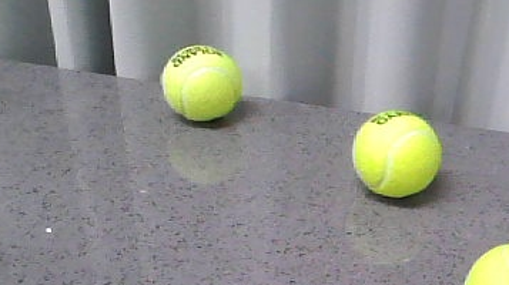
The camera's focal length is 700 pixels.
The z-distance from the camera to the Wilson tennis ball located at (201, 79) is 23.6 inches.
The real-world width of the Wilson tennis ball located at (201, 79) is close to 2.7 inches.
